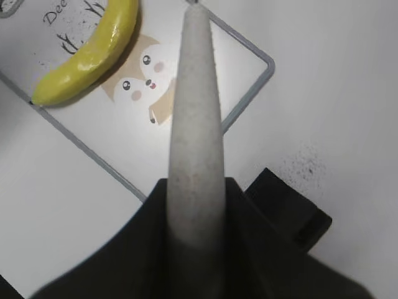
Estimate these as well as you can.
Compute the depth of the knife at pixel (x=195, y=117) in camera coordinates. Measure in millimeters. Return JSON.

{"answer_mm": 99}

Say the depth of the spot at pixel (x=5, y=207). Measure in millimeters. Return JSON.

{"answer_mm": 392}

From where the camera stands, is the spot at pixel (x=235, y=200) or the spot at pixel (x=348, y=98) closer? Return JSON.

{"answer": "spot at pixel (x=235, y=200)"}

